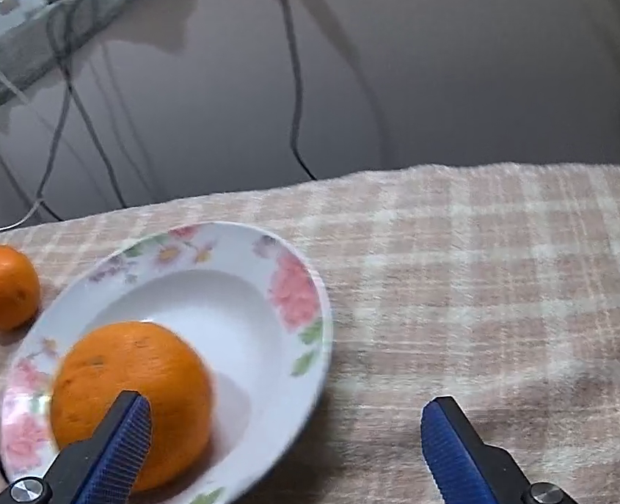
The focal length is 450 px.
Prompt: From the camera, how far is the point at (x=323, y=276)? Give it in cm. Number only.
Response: 25.0

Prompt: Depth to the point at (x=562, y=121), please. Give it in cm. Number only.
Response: 38.8

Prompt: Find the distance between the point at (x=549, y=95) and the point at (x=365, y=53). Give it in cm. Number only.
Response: 18.2

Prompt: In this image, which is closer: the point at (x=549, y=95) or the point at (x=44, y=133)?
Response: point at (x=549, y=95)

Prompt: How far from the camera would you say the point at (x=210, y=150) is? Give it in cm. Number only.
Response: 49.8

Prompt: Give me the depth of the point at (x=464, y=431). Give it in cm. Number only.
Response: 9.4

